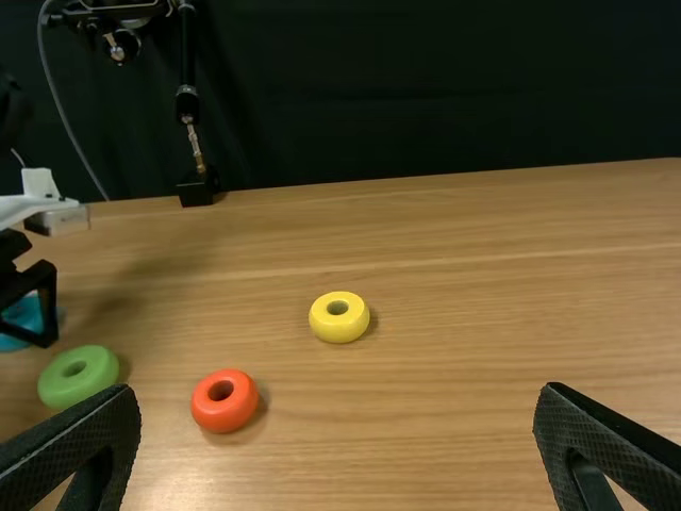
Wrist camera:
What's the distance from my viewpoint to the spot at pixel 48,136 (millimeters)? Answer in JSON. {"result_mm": 696}
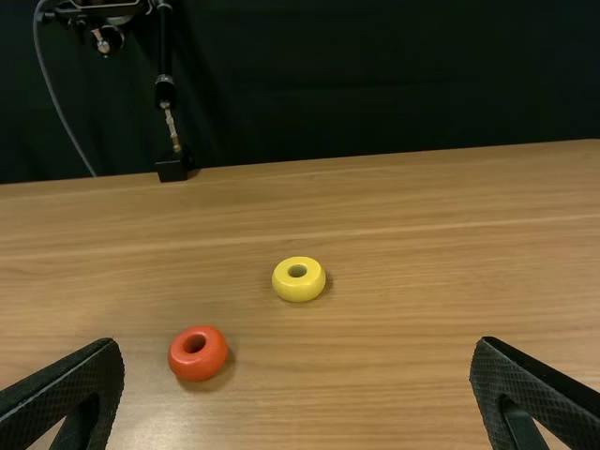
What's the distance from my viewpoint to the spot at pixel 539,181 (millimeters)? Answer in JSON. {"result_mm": 475}
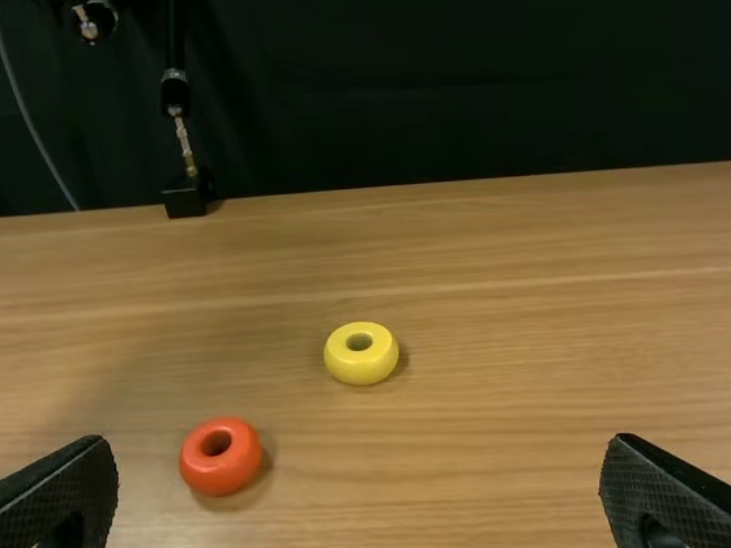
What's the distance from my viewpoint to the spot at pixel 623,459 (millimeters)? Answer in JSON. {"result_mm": 87}
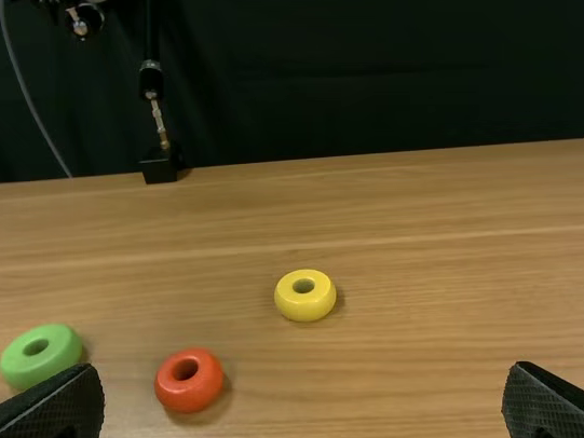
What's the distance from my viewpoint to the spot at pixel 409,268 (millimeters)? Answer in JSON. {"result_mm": 369}
